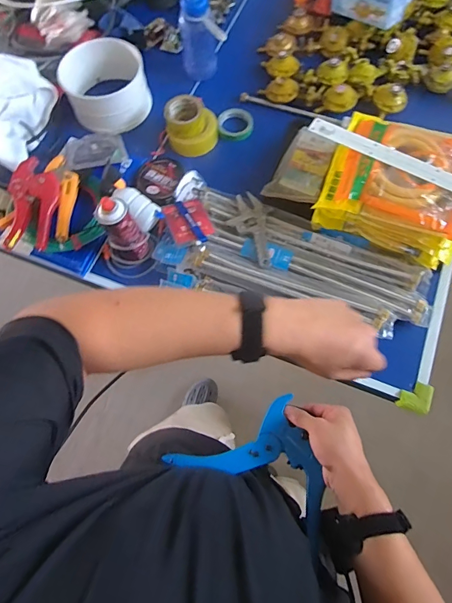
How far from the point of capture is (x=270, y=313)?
38.3 cm

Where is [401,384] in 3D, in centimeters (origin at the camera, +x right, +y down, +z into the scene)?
(34.9, 16.4, 78.7)

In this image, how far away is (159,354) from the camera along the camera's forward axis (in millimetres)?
377

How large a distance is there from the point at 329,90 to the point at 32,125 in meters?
0.767

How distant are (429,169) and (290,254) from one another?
31.4 cm

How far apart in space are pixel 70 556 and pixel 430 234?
754 mm

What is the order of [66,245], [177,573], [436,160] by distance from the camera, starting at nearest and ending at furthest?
1. [177,573]
2. [436,160]
3. [66,245]

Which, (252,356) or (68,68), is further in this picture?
(68,68)

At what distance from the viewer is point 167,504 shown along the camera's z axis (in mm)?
377

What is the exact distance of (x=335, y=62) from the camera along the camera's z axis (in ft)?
3.375

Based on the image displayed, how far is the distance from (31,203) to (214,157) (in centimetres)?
46.1

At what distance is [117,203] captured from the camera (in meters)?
0.760

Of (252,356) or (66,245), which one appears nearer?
(252,356)

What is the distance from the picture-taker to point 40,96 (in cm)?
96.2

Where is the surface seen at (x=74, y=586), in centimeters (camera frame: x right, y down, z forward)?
(-9.1, 17.0, 24.1)

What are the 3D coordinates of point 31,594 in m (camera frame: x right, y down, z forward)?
(-0.109, 0.164, 0.227)

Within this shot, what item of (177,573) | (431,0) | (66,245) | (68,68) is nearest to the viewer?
(177,573)

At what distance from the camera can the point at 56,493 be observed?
12.40 inches

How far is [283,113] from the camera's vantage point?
1.023m

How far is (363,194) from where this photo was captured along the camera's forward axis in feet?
2.484

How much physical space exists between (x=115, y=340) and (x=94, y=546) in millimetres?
155

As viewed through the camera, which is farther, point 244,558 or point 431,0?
point 431,0

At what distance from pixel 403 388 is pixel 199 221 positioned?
552 mm
